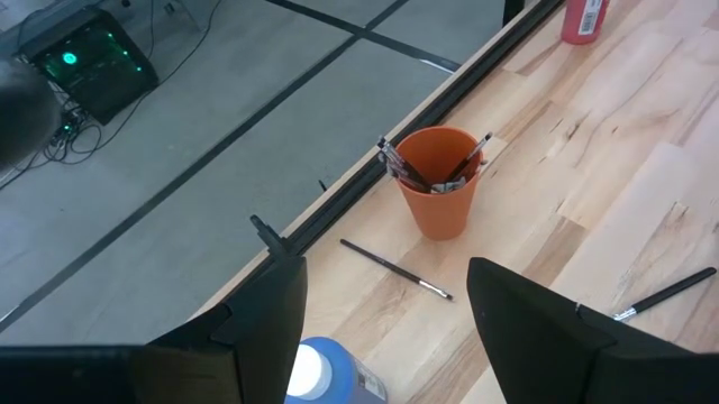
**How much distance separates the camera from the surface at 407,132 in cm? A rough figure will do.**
49

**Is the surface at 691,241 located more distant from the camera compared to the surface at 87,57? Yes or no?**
no

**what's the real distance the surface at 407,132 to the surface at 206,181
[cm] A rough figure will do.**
158

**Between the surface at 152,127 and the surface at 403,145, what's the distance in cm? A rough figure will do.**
230

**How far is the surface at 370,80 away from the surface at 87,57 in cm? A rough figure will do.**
169

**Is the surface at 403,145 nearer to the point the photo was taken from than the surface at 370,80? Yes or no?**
yes

